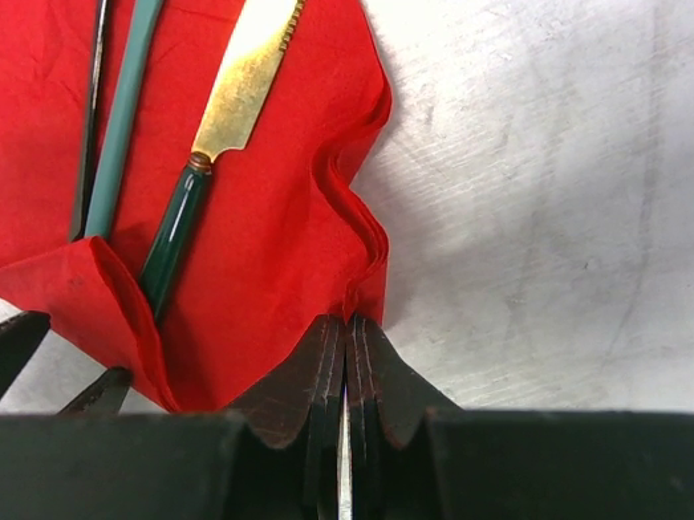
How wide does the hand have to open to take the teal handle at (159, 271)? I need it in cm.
1.1 cm
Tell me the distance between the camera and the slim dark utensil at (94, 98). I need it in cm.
17.4 cm
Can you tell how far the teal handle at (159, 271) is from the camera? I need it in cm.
18.3 cm
